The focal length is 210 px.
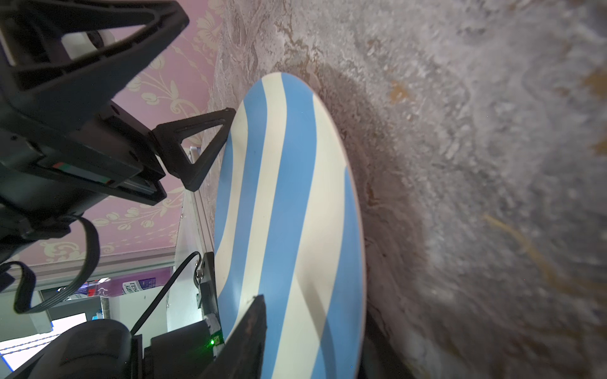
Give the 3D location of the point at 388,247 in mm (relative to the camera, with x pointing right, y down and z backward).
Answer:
(33, 23, -85)

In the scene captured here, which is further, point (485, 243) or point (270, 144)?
point (270, 144)

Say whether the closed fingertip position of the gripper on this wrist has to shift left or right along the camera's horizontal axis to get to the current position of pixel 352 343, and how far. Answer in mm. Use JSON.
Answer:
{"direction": "right", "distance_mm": 18}

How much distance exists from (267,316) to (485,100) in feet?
0.512

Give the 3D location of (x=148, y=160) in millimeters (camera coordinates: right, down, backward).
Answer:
(-128, -19, -174)

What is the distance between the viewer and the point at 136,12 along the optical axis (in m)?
0.109

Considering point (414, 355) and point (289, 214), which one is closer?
point (414, 355)

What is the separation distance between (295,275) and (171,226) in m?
0.489

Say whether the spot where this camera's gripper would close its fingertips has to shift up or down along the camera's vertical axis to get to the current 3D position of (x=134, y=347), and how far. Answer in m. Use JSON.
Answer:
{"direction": "down", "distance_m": 0.087}

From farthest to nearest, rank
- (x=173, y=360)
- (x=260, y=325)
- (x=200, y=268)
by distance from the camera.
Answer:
(x=200, y=268), (x=173, y=360), (x=260, y=325)

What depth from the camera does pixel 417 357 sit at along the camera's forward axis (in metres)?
0.076

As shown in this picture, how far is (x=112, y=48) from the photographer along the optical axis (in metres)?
0.097

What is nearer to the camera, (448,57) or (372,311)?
(448,57)

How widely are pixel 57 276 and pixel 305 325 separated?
57.8 cm

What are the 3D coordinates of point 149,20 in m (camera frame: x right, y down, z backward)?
(-0.083, -0.082, -0.113)

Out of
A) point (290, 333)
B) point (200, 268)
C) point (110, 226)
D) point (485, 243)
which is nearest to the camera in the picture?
point (485, 243)

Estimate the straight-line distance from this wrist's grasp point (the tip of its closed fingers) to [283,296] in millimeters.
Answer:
41

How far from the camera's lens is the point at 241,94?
0.206 meters

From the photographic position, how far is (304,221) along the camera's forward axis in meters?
0.116

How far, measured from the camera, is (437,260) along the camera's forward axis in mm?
71

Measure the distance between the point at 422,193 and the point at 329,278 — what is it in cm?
5.3

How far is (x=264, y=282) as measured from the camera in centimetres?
15.3

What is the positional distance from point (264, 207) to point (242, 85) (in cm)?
11.9

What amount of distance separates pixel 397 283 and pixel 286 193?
7.4cm

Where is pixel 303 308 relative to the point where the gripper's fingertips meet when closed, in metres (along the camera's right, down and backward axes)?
(0.000, 0.011, -0.020)

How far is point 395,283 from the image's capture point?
82 mm

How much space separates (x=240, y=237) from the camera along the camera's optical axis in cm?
18.7
